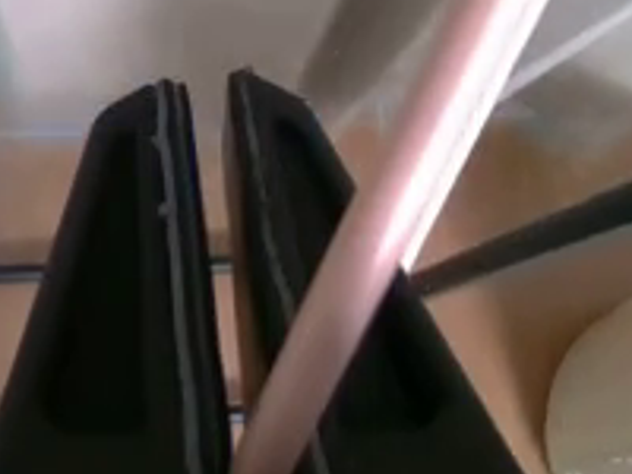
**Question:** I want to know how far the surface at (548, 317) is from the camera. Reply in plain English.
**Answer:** Measured from the camera, the surface at (548, 317) is 130cm away.

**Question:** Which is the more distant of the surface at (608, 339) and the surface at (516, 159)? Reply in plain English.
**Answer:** From the camera's viewpoint, the farther of the surface at (608, 339) and the surface at (516, 159) is the surface at (516, 159).

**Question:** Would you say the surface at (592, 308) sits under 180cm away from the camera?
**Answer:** yes

